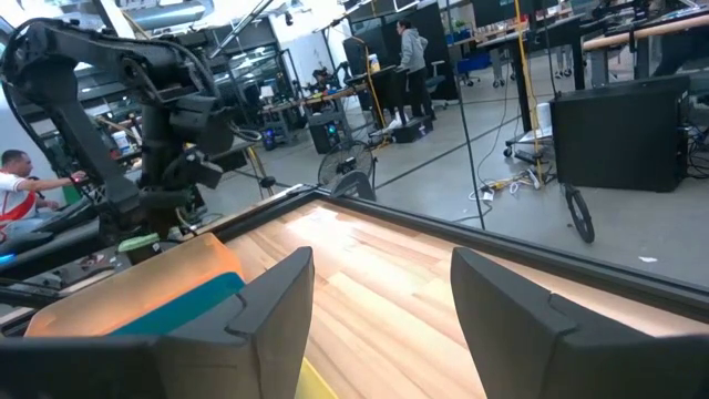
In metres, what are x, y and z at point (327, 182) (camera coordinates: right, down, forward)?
(-0.199, -0.162, 3.011)

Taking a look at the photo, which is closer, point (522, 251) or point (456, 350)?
point (456, 350)

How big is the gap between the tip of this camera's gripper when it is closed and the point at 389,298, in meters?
0.315

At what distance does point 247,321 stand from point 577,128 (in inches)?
93.48

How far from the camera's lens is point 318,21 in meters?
4.880

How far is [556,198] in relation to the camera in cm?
206.1

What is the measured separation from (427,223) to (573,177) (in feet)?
6.569

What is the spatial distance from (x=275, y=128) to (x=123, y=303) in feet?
16.494

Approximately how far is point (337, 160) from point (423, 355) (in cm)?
277.0

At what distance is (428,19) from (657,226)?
3400mm

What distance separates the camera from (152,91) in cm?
45.4

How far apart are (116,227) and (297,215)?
0.329m

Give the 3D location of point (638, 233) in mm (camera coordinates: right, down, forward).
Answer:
(1264, 139, 1556)

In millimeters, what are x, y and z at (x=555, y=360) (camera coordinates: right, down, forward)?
(35, 27, 61)

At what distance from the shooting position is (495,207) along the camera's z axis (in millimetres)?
2192

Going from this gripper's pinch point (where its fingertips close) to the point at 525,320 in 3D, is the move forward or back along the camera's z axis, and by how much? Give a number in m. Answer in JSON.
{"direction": "back", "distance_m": 0.040}

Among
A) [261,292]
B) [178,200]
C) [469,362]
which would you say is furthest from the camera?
[178,200]

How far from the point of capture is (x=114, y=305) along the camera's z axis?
541mm

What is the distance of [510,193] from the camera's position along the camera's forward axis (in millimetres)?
2302

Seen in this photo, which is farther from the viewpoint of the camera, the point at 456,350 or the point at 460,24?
the point at 460,24

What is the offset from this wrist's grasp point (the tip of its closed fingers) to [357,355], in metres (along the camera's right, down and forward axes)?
(-0.005, 0.129, 0.234)

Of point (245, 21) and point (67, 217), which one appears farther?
point (245, 21)

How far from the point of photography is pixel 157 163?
0.505 meters

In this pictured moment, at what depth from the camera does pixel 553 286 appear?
13.79 inches

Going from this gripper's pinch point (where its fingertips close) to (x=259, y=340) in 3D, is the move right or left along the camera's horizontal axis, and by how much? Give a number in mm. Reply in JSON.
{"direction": "left", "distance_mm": 26}

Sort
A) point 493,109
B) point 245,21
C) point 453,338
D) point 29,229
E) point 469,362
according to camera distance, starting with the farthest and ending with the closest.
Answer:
point 245,21 → point 493,109 → point 29,229 → point 453,338 → point 469,362

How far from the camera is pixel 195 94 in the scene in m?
0.505
